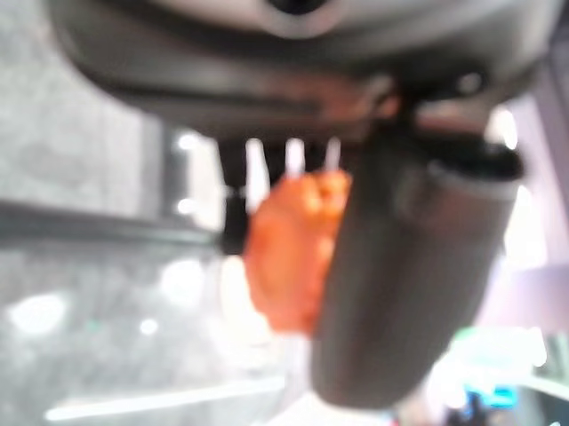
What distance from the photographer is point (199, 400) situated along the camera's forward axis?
2.202ft

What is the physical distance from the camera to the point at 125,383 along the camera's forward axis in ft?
1.722

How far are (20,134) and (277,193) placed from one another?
0.546m

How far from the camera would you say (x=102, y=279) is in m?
0.516

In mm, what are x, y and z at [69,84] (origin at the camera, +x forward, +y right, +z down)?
(501, -426, -260)

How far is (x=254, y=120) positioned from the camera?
0.061 meters

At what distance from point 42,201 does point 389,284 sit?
0.589 metres

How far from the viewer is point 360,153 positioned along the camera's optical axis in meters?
0.062

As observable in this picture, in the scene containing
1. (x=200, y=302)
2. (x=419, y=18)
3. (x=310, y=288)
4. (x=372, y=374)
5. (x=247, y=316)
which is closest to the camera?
(x=419, y=18)

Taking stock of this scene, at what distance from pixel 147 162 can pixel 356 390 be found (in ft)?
2.217

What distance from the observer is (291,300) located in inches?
4.45

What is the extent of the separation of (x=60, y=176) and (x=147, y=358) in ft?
1.290

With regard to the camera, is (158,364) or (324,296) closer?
(324,296)

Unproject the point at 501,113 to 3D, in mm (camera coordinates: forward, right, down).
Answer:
(55, 42, -22)

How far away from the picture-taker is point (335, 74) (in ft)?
0.149

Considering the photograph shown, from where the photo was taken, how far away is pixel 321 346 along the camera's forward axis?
87 mm

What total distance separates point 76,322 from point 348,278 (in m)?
0.588

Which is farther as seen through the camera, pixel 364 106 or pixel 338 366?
pixel 338 366

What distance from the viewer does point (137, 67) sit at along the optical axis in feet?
0.146

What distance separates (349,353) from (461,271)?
4.1cm

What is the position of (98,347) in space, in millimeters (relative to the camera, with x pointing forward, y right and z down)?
(494, -365, 228)

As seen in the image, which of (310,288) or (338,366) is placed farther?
(310,288)

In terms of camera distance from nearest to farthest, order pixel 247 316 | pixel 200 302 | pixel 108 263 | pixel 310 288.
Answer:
pixel 310 288
pixel 247 316
pixel 108 263
pixel 200 302
